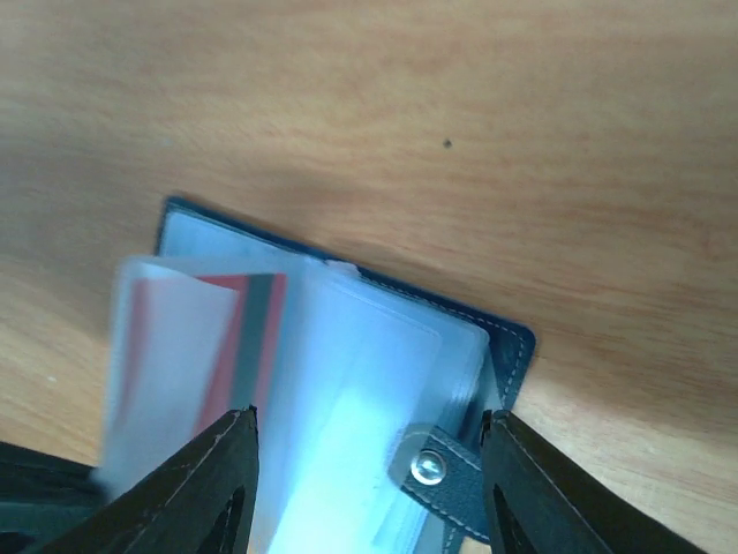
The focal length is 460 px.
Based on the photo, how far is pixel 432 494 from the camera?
13.2cm

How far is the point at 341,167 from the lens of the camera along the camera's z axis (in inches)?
6.29

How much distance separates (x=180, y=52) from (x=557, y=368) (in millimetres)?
191

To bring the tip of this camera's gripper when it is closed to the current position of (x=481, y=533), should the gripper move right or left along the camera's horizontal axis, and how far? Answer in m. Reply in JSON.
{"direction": "right", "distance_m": 0.032}

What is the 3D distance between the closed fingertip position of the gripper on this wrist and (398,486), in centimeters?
4.9

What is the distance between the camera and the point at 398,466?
13.3 centimetres

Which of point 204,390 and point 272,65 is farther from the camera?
point 272,65

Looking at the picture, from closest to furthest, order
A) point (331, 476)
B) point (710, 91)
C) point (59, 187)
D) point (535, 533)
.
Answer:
1. point (535, 533)
2. point (710, 91)
3. point (331, 476)
4. point (59, 187)

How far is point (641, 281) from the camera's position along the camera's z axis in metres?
0.121

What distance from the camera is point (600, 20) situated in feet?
0.400

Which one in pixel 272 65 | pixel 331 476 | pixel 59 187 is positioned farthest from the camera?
pixel 59 187

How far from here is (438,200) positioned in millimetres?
145

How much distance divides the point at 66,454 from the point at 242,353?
18.0 cm

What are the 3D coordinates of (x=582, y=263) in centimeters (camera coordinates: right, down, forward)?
(6.1, -0.3, 12.8)

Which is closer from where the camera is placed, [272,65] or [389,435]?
[389,435]

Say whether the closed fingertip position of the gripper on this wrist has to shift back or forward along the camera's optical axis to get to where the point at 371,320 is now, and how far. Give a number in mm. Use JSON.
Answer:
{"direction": "forward", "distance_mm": 45}

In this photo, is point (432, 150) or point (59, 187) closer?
point (432, 150)

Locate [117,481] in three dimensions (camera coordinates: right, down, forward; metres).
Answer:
(-0.065, 0.054, 0.117)

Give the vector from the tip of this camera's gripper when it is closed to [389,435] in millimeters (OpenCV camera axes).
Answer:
(6, 14, 39)

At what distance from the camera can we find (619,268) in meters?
0.124

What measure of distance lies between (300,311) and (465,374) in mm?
60

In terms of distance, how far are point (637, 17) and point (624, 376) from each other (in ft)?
0.316

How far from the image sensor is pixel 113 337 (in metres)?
0.223

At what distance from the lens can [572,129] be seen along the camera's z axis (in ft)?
0.415

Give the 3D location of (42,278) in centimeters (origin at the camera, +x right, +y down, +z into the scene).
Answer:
(-17.8, 0.3, 24.7)

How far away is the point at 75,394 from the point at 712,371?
277mm

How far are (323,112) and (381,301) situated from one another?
0.239ft
